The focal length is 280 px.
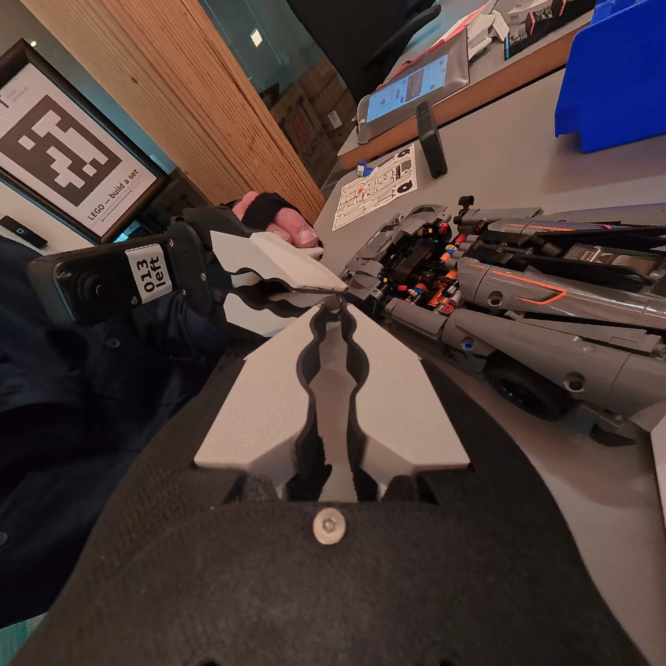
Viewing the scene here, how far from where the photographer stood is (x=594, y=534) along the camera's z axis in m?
0.135

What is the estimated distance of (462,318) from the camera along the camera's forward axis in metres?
0.180

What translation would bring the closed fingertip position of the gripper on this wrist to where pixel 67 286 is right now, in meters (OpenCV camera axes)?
(-0.152, -0.012, 0.007)

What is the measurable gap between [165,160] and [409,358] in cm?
321.6

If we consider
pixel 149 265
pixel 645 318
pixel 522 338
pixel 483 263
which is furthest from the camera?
pixel 149 265

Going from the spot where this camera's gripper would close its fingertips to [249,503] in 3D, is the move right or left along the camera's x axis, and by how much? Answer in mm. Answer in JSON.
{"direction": "left", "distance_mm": 16}

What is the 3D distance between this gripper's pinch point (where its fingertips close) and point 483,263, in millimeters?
101

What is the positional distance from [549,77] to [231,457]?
58.1cm

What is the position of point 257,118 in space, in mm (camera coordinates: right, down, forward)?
(-161, -459, 597)

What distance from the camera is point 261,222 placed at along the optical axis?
187mm

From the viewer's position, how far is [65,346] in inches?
12.44

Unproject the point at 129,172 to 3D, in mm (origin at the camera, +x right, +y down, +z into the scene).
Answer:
(-486, -383, 667)

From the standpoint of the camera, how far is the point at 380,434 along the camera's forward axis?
0.229 feet

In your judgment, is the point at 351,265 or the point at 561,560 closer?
the point at 561,560

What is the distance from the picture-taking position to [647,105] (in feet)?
0.730

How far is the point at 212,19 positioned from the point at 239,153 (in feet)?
12.390

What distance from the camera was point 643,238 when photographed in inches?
4.95

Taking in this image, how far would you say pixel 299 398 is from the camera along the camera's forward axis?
79 millimetres

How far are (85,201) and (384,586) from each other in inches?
35.54

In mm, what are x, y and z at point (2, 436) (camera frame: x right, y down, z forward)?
(-308, 97, 261)

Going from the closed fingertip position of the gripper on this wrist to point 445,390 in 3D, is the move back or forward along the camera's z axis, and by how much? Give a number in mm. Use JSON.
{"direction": "back", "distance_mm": 69}

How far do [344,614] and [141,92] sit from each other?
756mm

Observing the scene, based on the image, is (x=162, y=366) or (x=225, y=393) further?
(x=162, y=366)

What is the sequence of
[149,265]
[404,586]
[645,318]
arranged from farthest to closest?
[149,265] → [645,318] → [404,586]

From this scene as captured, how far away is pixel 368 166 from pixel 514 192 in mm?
346

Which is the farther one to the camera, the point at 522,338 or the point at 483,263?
the point at 483,263

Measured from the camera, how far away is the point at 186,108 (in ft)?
1.650
